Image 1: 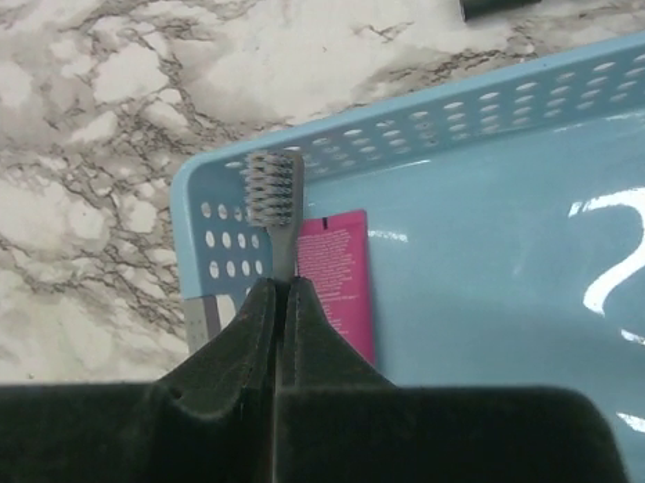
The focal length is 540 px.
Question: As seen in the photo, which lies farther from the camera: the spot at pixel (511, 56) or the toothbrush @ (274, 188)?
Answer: The spot at pixel (511, 56).

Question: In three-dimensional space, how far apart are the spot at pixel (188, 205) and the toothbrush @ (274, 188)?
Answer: 11.9 centimeters.

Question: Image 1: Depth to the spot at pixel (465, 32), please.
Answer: 29.9 centimeters.

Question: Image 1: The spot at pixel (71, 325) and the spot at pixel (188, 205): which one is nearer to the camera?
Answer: The spot at pixel (188, 205).

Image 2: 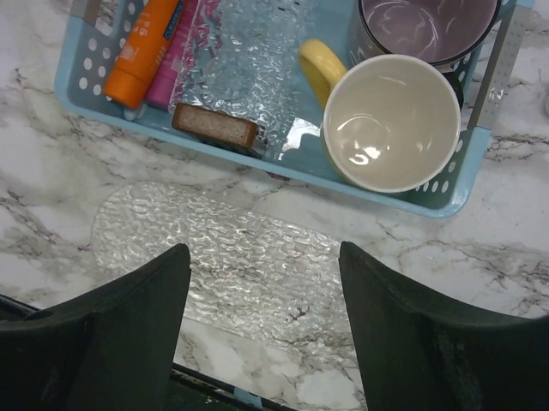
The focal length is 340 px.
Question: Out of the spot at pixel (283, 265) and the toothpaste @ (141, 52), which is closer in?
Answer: The toothpaste @ (141, 52).

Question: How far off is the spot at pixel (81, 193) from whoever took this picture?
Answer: 32.6 centimeters.

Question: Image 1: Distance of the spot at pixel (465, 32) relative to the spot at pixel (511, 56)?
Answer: 2.9 centimeters.

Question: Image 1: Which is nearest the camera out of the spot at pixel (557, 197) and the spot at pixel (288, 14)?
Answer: The spot at pixel (557, 197).

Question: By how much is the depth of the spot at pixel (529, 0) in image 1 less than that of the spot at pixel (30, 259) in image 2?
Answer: 5.9 centimeters.

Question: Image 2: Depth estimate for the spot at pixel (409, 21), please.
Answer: 28.4 centimeters.

